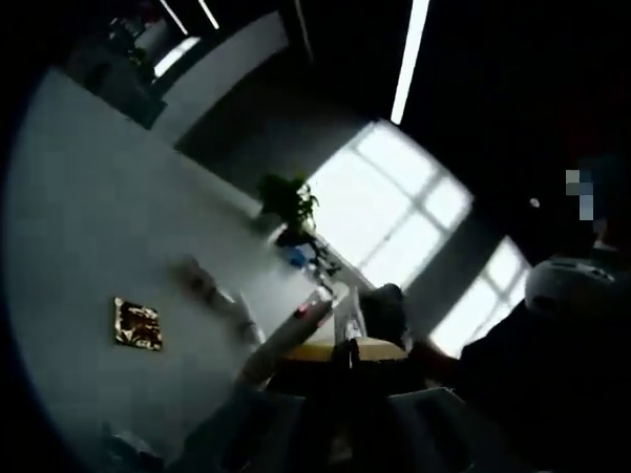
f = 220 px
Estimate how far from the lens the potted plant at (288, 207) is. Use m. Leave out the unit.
1.14
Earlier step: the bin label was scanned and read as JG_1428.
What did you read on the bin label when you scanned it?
JG_1428
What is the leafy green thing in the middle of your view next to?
A bright window
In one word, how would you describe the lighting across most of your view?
Dim
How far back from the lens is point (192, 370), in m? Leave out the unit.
0.19
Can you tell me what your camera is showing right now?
A tilted, dim view of a room with a pale surface holding a small dark patterned square, a leafy plant near bright windows, and part of a gripper at the bottom.
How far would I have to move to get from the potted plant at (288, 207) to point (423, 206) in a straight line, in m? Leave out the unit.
1.98
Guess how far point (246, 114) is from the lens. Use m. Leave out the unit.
2.74
